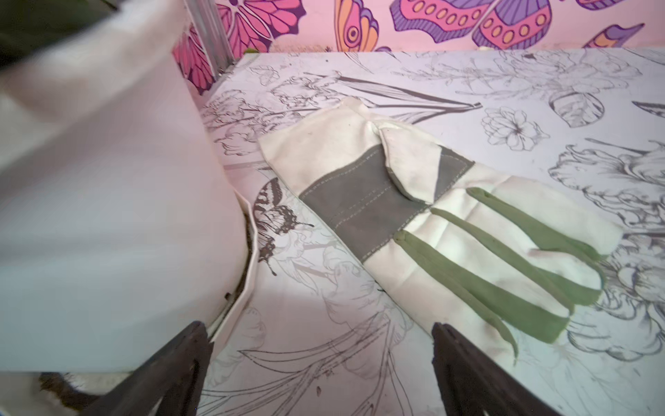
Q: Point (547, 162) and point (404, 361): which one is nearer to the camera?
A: Point (404, 361)
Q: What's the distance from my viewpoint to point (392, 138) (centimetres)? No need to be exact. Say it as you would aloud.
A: Twenty-two centimetres
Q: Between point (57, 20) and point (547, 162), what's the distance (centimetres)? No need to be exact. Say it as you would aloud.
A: Thirty centimetres
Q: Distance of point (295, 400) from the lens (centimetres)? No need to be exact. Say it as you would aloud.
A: Thirteen centimetres
